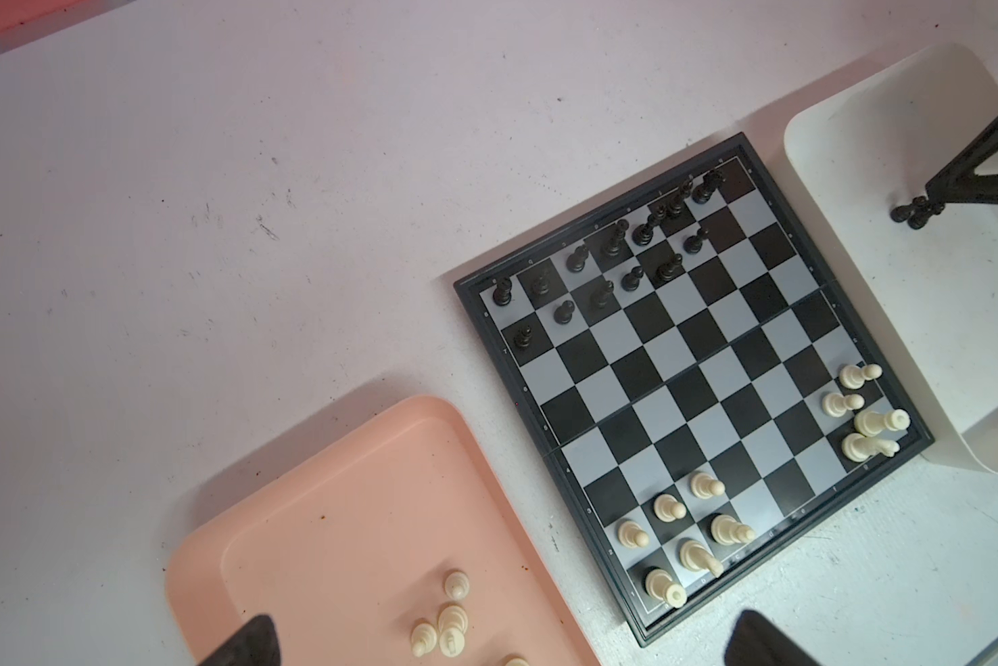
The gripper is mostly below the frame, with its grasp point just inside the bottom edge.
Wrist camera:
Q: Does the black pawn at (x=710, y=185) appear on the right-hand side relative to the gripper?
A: yes
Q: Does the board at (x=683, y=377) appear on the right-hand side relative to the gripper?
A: yes
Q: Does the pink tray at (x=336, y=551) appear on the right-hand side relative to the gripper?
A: no
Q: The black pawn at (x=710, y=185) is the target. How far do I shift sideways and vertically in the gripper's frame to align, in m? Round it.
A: 0.16 to the right, then 0.06 up
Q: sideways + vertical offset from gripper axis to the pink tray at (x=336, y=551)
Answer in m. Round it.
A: 0.10 to the left, then 0.13 down
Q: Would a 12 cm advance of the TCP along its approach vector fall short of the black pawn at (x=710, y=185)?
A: yes
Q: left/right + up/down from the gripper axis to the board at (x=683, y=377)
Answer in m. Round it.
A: 0.13 to the right, then 0.04 down
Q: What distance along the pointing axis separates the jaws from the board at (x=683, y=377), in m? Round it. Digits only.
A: 0.22
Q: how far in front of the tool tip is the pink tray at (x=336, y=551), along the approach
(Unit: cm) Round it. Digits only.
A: 16
